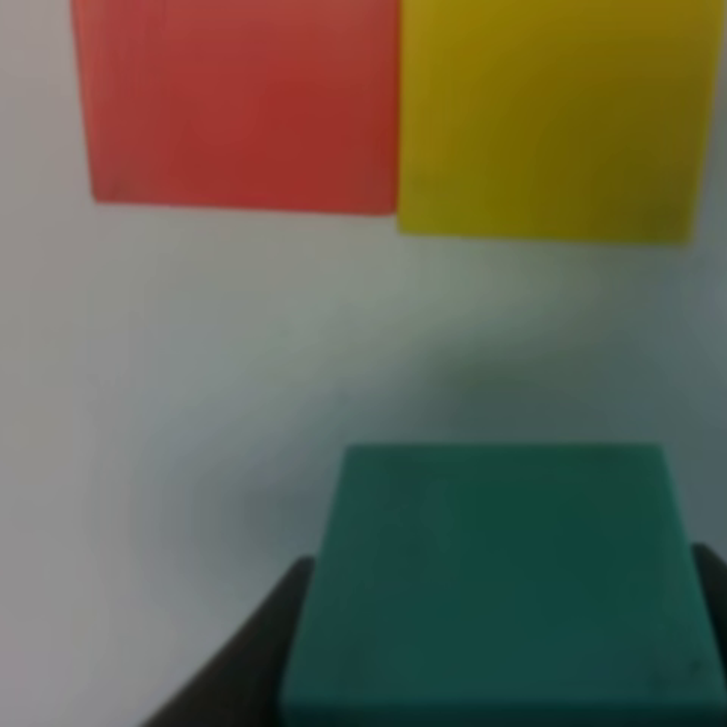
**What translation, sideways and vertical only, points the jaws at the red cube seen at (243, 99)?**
Left by 1.2 inches / up by 2.3 inches.

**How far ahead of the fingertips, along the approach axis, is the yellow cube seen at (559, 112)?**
1.1 inches.

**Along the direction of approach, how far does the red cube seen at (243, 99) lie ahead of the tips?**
1.1 inches.

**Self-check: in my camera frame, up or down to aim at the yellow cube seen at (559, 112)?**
Up.

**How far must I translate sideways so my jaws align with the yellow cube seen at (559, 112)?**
Right by 0.4 inches.

